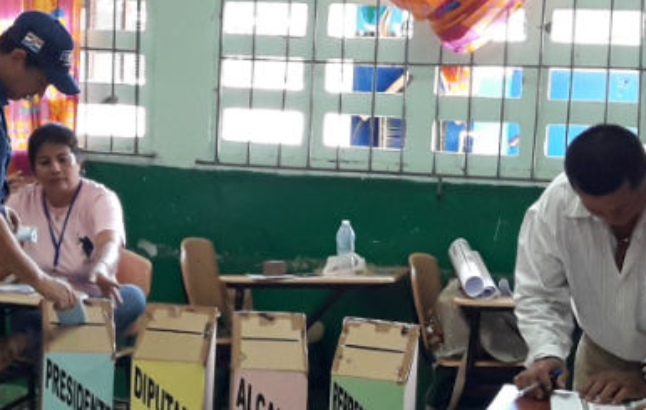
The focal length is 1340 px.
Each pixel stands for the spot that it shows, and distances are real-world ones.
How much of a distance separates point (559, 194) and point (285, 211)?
99.8 inches

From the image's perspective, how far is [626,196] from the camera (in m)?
3.32

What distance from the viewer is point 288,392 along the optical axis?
403cm

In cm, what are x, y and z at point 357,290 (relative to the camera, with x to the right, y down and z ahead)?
(15, 38, 596)

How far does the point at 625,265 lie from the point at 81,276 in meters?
2.36

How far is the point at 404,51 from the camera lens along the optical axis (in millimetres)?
5884

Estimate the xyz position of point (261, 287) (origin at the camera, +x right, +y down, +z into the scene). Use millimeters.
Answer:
(-250, 335, 5477)

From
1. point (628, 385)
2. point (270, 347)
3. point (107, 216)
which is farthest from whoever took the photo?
point (107, 216)

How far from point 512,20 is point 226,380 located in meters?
2.01

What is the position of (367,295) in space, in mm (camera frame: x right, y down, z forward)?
(197, 402, 5975)

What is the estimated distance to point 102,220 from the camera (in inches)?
206

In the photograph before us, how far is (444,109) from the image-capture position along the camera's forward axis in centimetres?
586

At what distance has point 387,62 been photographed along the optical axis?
5898 millimetres

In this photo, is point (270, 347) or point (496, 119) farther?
point (496, 119)

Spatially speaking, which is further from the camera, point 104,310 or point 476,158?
point 476,158

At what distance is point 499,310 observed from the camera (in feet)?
17.5

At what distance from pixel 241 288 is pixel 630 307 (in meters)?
2.32

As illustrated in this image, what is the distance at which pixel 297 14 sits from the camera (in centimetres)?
600

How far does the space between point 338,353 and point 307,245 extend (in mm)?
2115

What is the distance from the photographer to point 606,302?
369 cm

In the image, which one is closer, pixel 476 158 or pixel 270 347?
pixel 270 347

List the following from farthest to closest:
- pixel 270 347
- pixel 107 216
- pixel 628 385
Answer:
pixel 107 216 > pixel 270 347 > pixel 628 385

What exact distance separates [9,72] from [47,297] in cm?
68
